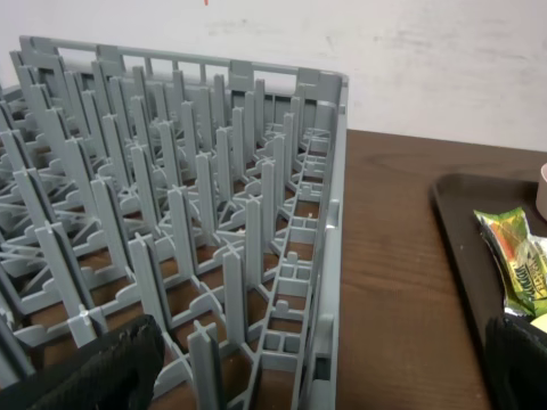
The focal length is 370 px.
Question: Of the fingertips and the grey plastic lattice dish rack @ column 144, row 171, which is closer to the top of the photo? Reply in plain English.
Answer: The grey plastic lattice dish rack @ column 144, row 171 is closer to the top edge than the fingertips.

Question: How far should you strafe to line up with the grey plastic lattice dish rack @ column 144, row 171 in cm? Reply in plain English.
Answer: Centering the tool tip on the grey plastic lattice dish rack @ column 144, row 171 calls for a sideways translation of 14 cm to the left.

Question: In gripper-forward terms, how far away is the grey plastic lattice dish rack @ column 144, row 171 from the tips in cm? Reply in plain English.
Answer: Depth-wise, along the approach, the grey plastic lattice dish rack @ column 144, row 171 lies in front of the fingers by 21 cm.

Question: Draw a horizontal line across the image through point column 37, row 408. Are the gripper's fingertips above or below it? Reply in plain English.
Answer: In the image, the gripper's fingertips are above point column 37, row 408.

